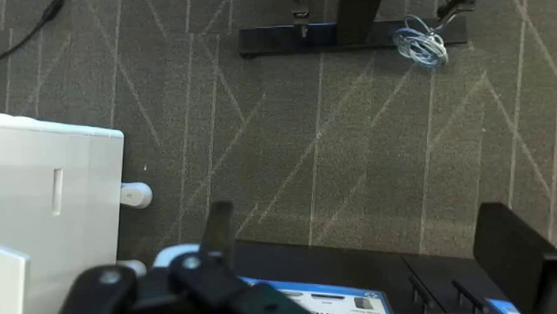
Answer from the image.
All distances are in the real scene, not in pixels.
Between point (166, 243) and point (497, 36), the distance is 1.12m.
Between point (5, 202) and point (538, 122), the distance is 1.29m.
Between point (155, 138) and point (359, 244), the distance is 0.68m.
